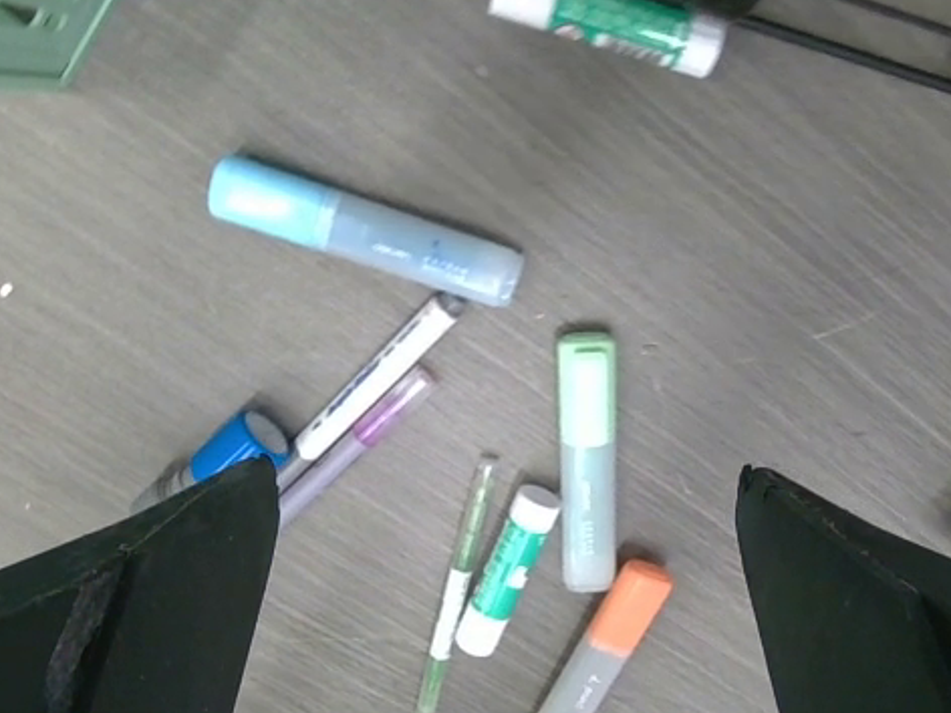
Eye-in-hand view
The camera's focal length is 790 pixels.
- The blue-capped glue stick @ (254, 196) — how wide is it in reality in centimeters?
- Approximately 2.3 centimeters.
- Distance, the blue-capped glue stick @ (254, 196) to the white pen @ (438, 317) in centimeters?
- Roughly 8.0 centimeters in a straight line.
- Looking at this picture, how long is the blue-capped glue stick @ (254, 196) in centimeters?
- 11.6 centimeters or so.
